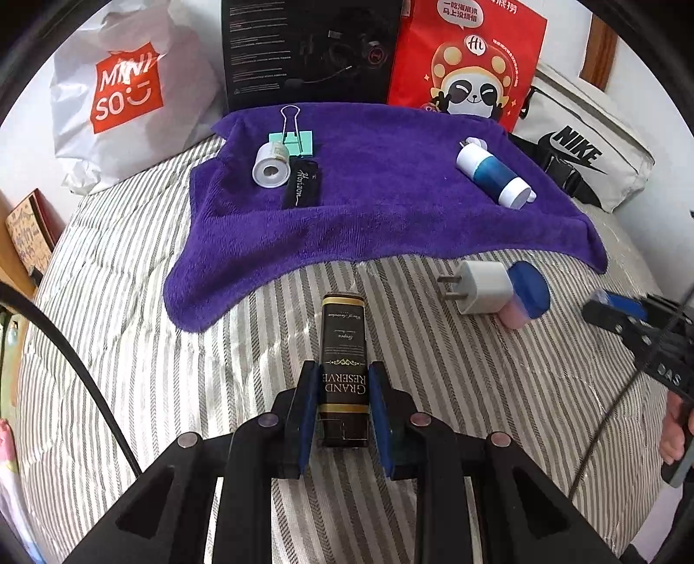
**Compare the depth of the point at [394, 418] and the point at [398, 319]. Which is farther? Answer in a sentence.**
My answer is the point at [398, 319].

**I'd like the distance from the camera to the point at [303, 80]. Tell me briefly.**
Around 238 millimeters.

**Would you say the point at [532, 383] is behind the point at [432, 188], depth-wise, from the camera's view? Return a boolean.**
False

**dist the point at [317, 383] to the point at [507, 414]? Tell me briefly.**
Best guess: 107 millimeters.

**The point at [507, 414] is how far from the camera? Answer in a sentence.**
It's about 118 millimeters away.

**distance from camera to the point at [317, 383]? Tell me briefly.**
Roughly 110 millimeters.

